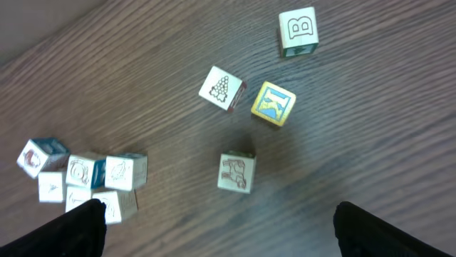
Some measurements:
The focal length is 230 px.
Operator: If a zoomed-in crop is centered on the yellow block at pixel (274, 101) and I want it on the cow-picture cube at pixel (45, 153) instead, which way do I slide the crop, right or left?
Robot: left
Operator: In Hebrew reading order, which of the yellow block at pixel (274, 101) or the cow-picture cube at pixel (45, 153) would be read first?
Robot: the yellow block
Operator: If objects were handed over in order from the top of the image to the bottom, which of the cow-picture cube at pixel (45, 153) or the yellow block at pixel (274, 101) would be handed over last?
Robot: the cow-picture cube
